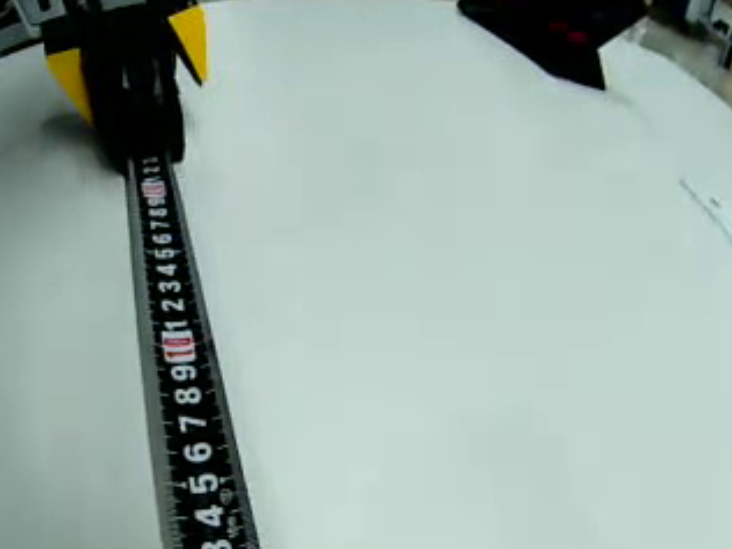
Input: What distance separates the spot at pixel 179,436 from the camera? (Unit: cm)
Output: About 12.9 cm
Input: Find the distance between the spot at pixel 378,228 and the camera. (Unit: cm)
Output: About 22.3 cm
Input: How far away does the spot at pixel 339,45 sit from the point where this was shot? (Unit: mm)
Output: About 391 mm
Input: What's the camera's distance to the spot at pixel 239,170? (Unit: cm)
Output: About 24.5 cm
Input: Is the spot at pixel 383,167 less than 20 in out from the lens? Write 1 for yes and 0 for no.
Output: 1
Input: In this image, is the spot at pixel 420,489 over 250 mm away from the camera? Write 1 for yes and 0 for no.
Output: 0
